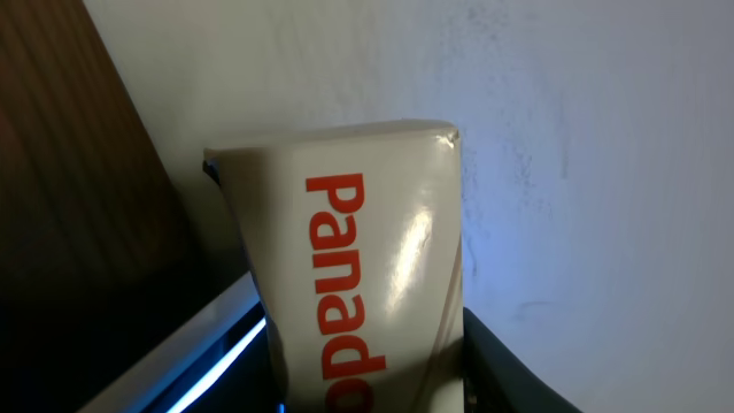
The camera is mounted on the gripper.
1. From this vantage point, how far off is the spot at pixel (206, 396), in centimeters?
The spot at pixel (206, 396) sits about 6.0 cm away.
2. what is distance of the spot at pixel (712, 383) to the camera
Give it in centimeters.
Looks like 16.1 cm.
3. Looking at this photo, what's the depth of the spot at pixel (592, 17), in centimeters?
It's 11.4 cm away.
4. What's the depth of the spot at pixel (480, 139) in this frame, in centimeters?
13.6 cm or so.
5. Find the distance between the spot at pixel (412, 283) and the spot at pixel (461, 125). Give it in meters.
It comes to 0.081 m.
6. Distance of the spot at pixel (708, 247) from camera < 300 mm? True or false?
True
